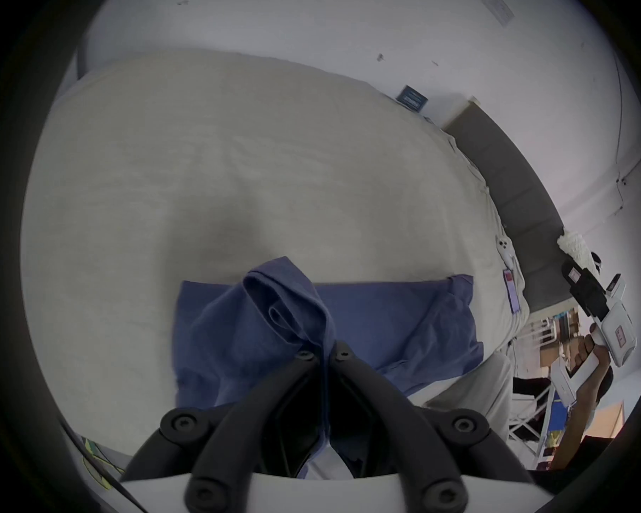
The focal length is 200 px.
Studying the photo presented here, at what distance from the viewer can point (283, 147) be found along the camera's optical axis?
12.39 inches

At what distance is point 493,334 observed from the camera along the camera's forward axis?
39.3 cm

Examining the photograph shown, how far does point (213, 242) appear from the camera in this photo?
0.214 meters

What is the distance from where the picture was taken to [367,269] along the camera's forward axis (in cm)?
29.1

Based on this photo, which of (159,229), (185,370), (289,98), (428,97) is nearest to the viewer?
(185,370)

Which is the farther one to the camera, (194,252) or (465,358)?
(465,358)

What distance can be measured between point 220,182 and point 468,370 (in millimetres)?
521

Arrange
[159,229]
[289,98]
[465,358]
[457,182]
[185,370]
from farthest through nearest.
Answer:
[457,182], [289,98], [465,358], [159,229], [185,370]

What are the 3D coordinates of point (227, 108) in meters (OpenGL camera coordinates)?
(-0.190, 0.296, -0.302)

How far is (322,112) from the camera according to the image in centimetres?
41.9

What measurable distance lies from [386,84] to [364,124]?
65.8 cm

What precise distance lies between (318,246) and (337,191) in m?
0.115

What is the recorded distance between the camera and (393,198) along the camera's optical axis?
383 millimetres

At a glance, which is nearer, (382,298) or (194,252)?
(194,252)

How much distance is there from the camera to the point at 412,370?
0.233 meters

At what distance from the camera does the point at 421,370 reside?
238 millimetres

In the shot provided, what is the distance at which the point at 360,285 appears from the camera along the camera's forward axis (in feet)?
0.887

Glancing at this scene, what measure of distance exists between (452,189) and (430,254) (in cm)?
34.9

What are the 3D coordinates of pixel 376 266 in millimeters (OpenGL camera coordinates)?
(86, -16, -299)

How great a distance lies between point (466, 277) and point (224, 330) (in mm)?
414

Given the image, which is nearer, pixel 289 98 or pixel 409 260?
pixel 409 260

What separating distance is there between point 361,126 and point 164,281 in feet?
1.799

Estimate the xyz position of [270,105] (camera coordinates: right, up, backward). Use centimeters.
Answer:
(-11.4, 33.7, -35.5)
